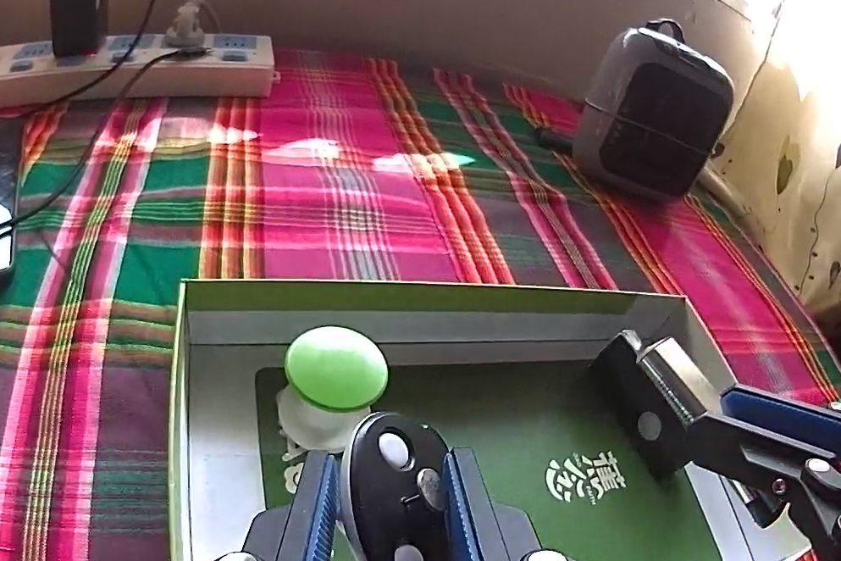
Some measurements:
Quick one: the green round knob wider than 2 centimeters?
yes
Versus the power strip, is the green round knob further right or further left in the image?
right
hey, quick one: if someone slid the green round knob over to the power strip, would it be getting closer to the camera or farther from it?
farther
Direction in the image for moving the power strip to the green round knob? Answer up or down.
down
